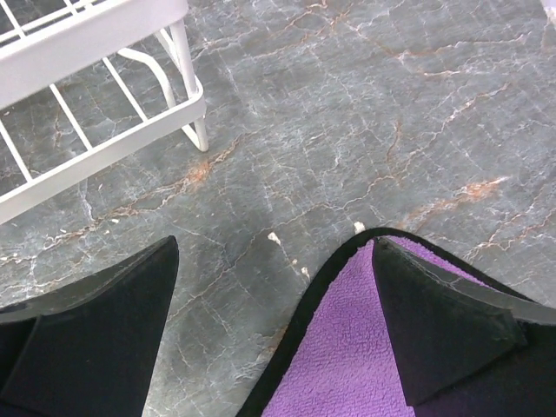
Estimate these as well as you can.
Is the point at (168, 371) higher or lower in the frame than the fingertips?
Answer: lower
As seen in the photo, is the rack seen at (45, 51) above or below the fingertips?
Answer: above
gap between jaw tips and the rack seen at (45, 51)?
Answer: ~4.1 inches
